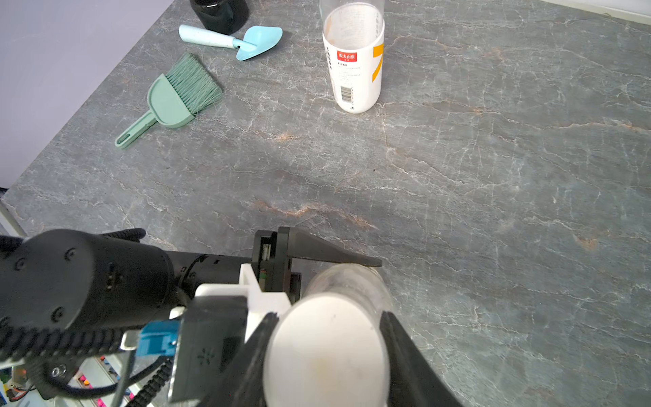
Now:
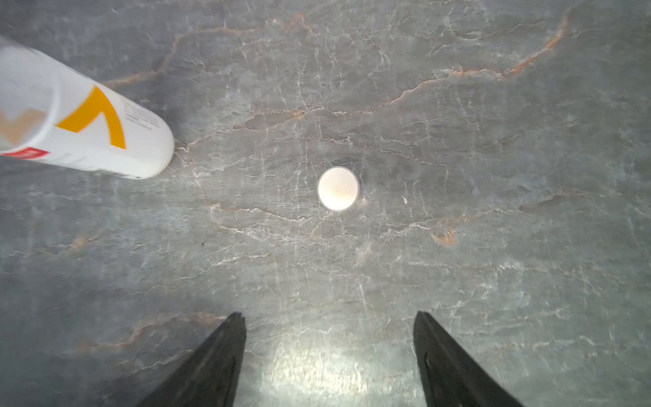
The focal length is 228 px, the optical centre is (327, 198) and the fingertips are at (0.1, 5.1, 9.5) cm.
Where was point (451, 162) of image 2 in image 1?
[604, 187]
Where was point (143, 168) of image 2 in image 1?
[362, 102]
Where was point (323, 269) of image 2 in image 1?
[467, 224]
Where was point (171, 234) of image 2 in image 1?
[352, 155]
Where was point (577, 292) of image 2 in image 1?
out of view
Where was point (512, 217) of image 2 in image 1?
out of view
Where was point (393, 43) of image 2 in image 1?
[572, 89]
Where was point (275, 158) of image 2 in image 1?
[450, 133]
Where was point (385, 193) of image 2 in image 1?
[536, 189]
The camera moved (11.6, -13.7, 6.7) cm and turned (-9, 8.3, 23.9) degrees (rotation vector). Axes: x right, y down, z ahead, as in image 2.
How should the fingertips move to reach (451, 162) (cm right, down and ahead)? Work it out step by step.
Match in image 1: (604, 187)
Lens distortion: small
Without the rotation = (604, 187) rotated by (9, -8.3, -23.9) degrees = (515, 60)
Parallax in y = 60 - 162 = -102 px
Pixels from centre = 60 - 198 = -138 px
Depth = (focal length * move down - pixels from centre * move ahead) / parallax = (228 * (-13.7) - (-138) * 6.7) / (-102) = (-3123.6 - (-924.6)) / (-102) = -2199 / (-102) = 21.6 cm
Right of the camera ≈ 11.7 cm
Down from the camera ≈ -3.1 cm
Offset = (right, down, depth) - fingertips = (11.7, -3.1, 21.6) - (0.1, 5.1, 9.5) = (11.6, -8.2, 12.1) cm
If I closed now, would that point be between the fingertips? no
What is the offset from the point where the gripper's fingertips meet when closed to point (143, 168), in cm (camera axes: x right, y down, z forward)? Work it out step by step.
Match in image 1: (362, 102)
Lens distortion: small
Without the rotation = (362, 102) rotated by (9, -8.3, -23.9) degrees = (278, 58)
Parallax in x = 278 - 143 = 135 px
Pixels from centre = 278 - 327 = -49 px
Depth = (focal length * move right - pixels from centre * move ahead) / parallax = (228 * 11.6 - (-49) * 6.7) / 135 = (2644.8 - (-328.3)) / 135 = 2973.1 / 135 = 22.0 cm
Right of the camera ≈ -17.7 cm
Down from the camera ≈ -2.6 cm
Offset = (right, down, depth) - fingertips = (-17.7, -2.6, 22.0) - (0.1, 5.1, 9.5) = (-17.8, -7.7, 12.5) cm
If I closed now, would that point be between the fingertips? no
